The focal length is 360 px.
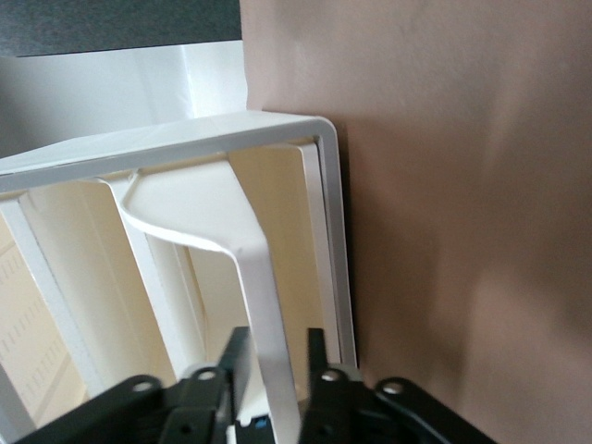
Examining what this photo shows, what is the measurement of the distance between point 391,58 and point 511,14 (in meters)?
0.077

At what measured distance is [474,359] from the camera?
16.5 cm

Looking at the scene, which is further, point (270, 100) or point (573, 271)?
point (270, 100)

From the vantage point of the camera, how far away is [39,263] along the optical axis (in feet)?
0.794

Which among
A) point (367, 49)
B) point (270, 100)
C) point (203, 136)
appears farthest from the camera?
point (270, 100)

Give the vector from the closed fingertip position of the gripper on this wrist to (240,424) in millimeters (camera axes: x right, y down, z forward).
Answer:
(-28, 65, 65)

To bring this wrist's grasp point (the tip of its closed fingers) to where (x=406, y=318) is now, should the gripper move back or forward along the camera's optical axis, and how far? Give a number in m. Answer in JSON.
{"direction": "forward", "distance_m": 0.061}

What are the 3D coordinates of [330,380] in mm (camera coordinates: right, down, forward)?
(10, 50, 116)

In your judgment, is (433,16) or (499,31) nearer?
(499,31)

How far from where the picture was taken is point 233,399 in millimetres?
126

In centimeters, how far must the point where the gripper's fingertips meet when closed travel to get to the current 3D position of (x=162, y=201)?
9.9

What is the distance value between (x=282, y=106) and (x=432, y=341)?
1.072 feet

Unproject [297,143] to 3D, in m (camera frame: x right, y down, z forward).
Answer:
(-0.001, -0.060, 0.263)

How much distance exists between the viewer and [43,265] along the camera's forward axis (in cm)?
24.3

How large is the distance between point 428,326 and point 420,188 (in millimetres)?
78

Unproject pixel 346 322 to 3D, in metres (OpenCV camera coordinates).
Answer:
(0.042, 0.085, 0.317)

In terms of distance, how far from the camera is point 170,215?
164 millimetres

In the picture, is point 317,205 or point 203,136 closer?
point 203,136

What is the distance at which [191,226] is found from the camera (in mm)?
150

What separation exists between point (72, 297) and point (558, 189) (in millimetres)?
303

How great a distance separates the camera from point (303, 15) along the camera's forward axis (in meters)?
0.301

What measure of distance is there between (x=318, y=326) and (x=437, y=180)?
21.8 cm

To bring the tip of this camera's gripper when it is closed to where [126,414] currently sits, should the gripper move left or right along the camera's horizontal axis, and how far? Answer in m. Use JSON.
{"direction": "left", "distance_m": 0.037}

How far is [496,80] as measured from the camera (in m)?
0.124

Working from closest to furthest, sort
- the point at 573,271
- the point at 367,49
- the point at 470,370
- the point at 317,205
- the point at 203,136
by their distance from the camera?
the point at 573,271, the point at 470,370, the point at 367,49, the point at 203,136, the point at 317,205

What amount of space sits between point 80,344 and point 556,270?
0.304 m

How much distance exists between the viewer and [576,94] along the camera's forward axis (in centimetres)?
9.9
